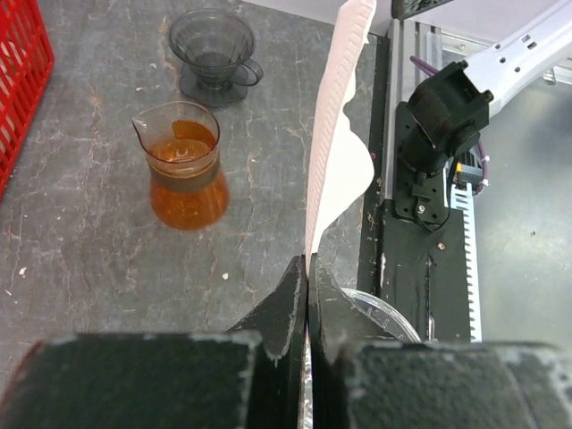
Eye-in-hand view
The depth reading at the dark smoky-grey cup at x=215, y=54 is 53 cm.
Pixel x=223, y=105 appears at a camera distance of 54 cm.
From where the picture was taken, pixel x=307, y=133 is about 54 cm away.
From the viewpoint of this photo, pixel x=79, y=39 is 56 cm away.
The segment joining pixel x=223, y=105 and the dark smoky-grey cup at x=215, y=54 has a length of 7 cm.
